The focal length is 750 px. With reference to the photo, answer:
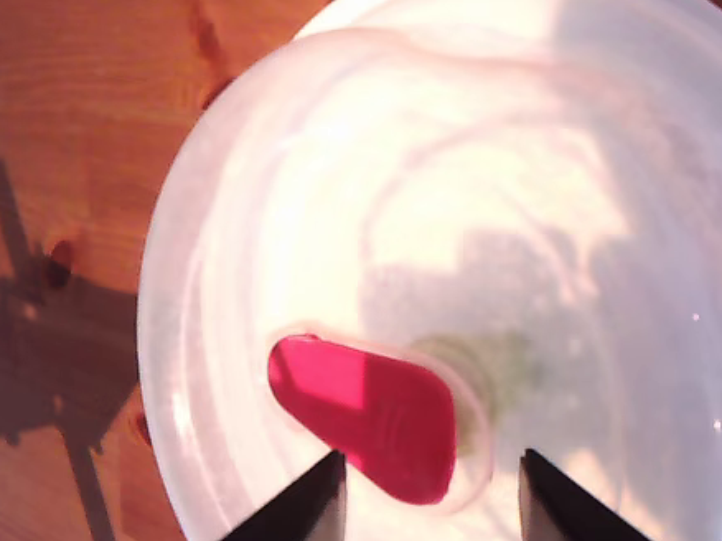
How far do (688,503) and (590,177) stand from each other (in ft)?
0.269

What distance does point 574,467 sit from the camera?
192 mm

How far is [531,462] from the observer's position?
0.120 m

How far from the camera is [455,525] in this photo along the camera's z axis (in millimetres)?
217

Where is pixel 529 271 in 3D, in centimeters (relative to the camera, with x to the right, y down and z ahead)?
(4.4, 0.0, 19.4)

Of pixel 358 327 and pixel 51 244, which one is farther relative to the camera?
pixel 51 244

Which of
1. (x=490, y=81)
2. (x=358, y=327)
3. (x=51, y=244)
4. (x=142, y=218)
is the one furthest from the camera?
(x=51, y=244)

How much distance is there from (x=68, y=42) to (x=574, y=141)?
0.226m

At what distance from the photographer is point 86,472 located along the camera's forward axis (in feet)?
1.172

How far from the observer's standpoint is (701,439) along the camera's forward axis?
0.555 ft

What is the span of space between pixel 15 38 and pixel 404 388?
274 millimetres

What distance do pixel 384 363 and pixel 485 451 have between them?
0.220ft

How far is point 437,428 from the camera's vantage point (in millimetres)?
146

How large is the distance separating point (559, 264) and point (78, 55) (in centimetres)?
22.3

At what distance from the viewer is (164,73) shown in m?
0.284

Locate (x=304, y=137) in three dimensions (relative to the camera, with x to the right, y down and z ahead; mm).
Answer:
(-16, -38, 222)

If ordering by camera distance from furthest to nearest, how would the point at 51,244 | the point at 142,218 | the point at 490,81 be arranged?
the point at 51,244
the point at 142,218
the point at 490,81

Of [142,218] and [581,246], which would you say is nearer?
[581,246]

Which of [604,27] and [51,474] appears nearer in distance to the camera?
[604,27]

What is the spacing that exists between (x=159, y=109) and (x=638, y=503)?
215 millimetres

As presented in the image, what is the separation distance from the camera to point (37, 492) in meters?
0.389

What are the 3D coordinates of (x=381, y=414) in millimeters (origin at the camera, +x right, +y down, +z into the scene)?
(4, 30, 155)

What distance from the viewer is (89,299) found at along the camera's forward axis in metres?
0.335
